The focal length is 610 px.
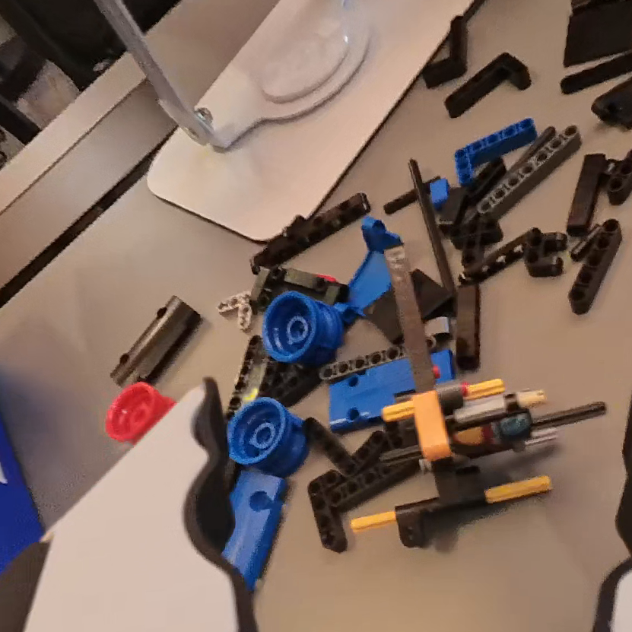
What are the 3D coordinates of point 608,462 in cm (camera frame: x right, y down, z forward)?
(10.0, 5.0, 18.9)

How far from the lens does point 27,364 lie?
0.426m

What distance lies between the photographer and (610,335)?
21.5cm

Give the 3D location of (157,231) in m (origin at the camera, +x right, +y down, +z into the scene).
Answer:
(-0.092, -0.043, 0.427)

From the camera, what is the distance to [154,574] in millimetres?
81

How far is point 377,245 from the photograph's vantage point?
0.298 m

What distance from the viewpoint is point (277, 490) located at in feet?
0.821

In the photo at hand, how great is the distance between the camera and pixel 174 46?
56.0 cm

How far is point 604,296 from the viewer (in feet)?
0.739

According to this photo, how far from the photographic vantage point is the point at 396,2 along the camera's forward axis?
16.19 inches

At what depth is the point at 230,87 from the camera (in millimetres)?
463
